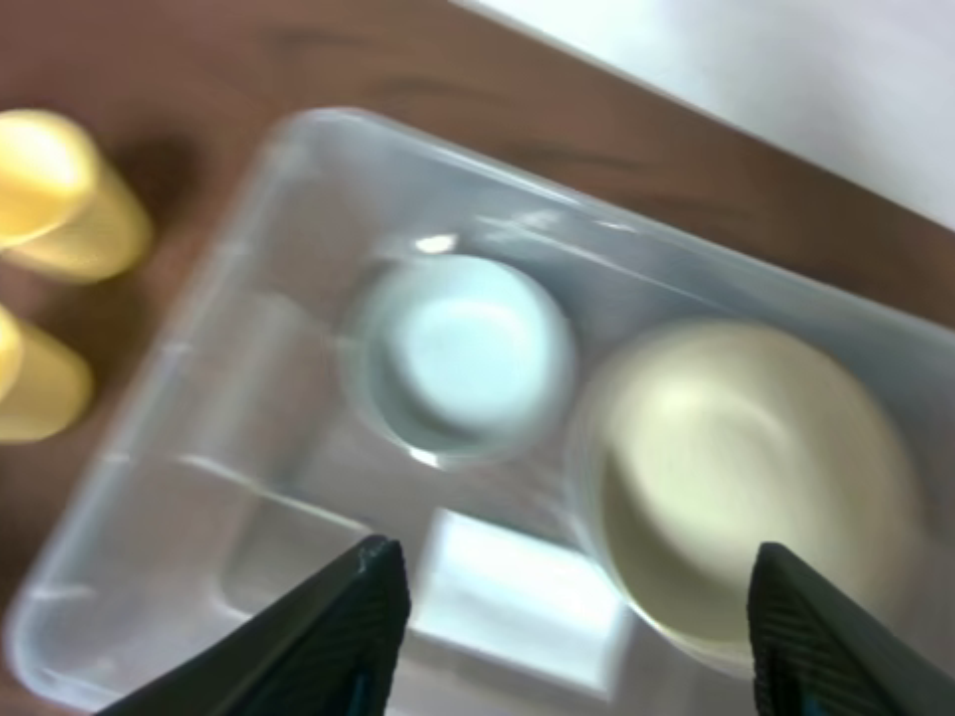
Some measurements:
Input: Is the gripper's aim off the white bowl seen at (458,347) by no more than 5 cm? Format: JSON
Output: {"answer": false}
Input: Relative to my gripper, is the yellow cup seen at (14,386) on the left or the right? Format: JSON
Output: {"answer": "left"}
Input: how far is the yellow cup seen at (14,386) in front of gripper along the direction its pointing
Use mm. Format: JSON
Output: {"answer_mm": 205}
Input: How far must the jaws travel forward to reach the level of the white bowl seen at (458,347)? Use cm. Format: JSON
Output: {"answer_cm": 30.7}
